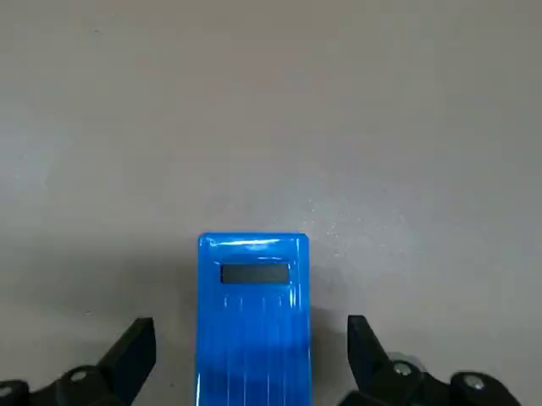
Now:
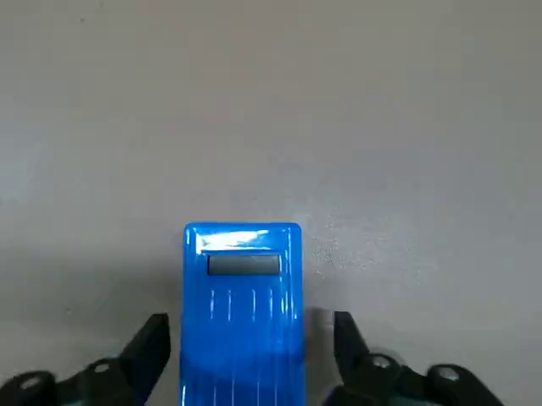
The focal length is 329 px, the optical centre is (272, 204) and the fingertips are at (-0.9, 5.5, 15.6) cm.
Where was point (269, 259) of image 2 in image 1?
[279, 268]
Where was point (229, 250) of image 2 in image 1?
[240, 260]
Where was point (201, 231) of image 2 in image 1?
[214, 241]
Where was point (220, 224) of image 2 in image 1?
[232, 234]
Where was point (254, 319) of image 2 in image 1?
[264, 323]
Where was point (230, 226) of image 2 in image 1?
[242, 236]
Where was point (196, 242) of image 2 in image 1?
[209, 251]
